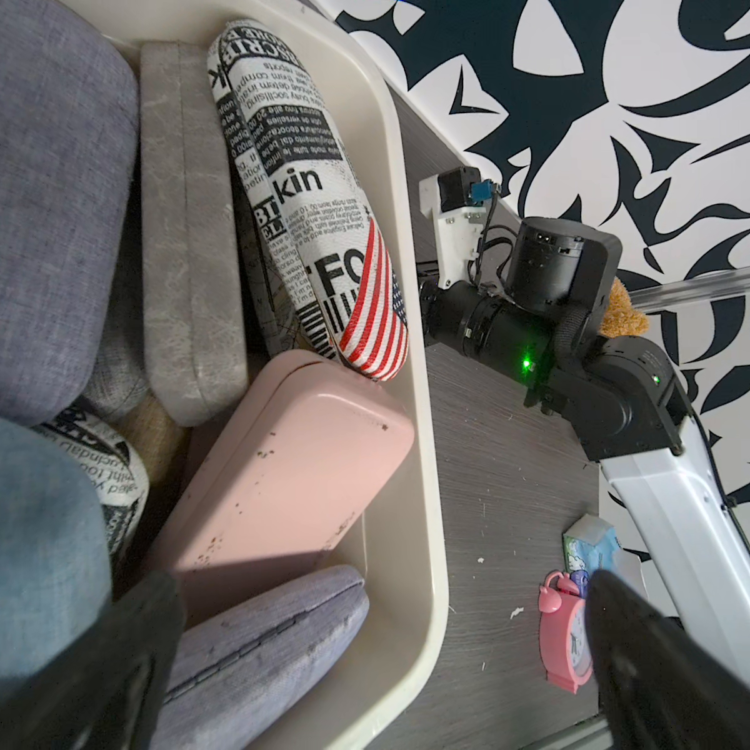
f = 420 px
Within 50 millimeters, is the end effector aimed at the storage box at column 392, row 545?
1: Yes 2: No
2

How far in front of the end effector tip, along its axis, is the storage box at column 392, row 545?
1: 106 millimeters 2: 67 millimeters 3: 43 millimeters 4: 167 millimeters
1

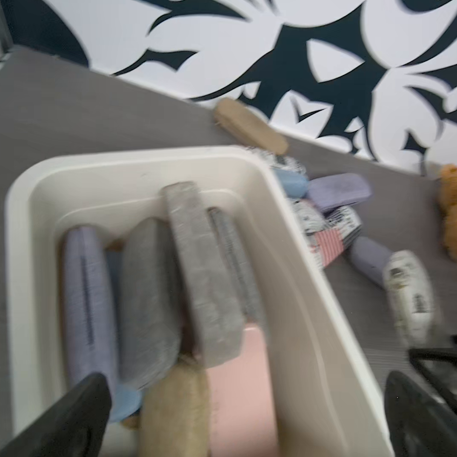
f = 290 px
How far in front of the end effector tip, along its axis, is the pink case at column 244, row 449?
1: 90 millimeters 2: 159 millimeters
1

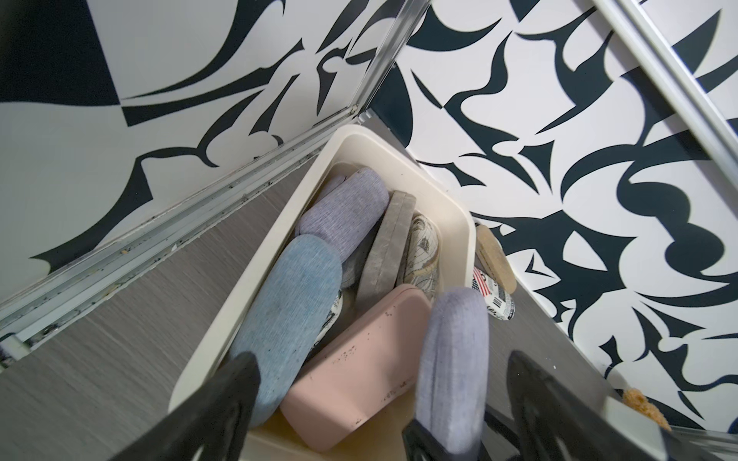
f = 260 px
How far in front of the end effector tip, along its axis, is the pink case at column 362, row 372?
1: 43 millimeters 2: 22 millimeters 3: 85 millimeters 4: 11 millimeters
3

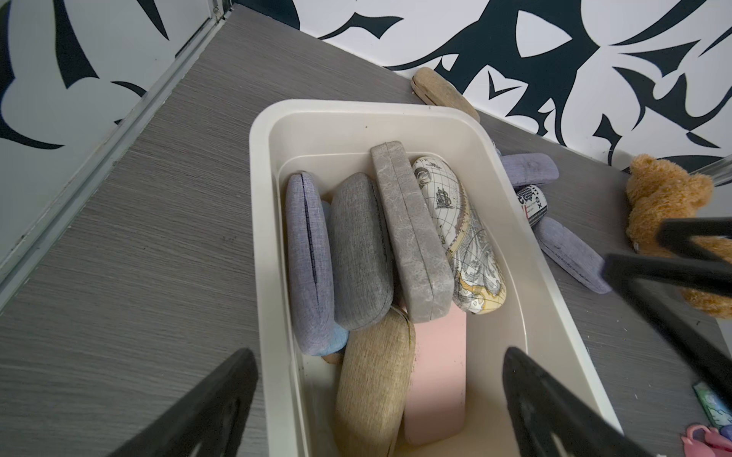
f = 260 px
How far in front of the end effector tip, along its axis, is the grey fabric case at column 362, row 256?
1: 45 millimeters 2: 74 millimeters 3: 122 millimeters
3

